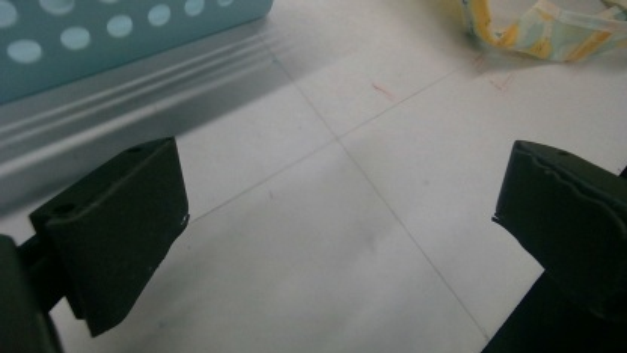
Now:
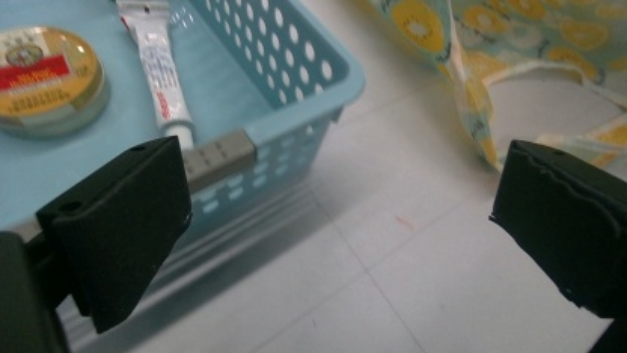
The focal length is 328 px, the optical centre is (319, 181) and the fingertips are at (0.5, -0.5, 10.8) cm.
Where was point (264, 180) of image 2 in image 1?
[201, 4]
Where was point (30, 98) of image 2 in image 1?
out of view
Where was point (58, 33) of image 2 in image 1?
out of view
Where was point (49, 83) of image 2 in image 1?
out of view
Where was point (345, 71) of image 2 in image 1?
out of view
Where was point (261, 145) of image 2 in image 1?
out of view
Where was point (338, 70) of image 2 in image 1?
out of view
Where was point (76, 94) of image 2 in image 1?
out of view
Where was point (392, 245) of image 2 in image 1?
[368, 114]
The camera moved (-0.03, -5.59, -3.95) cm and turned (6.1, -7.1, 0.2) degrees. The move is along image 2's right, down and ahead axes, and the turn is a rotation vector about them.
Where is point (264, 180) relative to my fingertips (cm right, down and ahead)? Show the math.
Match in image 1: (201, 4)
Lens distortion: small
With the camera's turn undone = (201, 4) rotated by (-6.1, 7.1, -0.2) degrees = (249, 52)
Disparity in y = 52 − 180 = -128 px
Pixels from centre = 52 − 181 = -129 px
Depth = (focal length × move down − pixels from centre × move ahead) ÷ disparity = (328 × (-5.59) − (-129) × (-3.95)) ÷ (-128) = (-1833.52 − 509.55) ÷ (-128) = -2343.07 ÷ (-128) = 18.3 cm
Right of the camera = (x − centre x) × depth ÷ focal length = (264 − 319) × 18.3 ÷ 328 = -3.1 cm
Down from the camera = (y − centre y) × depth ÷ focal length = (180 − 181) × 18.3 ÷ 328 = -0.1 cm
Offset = (right, down, depth) − fingertips = (-3.1, -0.1, 18.3) − (0.5, -0.5, 10.8) = (-3.6, 0.4, 7.5) cm
Between the fingers? no
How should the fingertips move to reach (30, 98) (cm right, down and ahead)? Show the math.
Match in image 1: out of view, so can't triangulate
Estimated depth ≈ 18.0 cm
Right of the camera = (x − centre x) × depth ÷ focal length = (30 − 319) × 18.0 ÷ 328 = -15.9 cm
Down from the camera = (y − centre y) × depth ÷ focal length = (98 − 181) × 18.0 ÷ 328 = -4.6 cm
Offset = (right, down, depth) − fingertips = (-15.9, -4.6, 18.0) − (0.5, -0.5, 10.8) = (-16.4, -4.1, 7.2) cm
Between the fingers? no
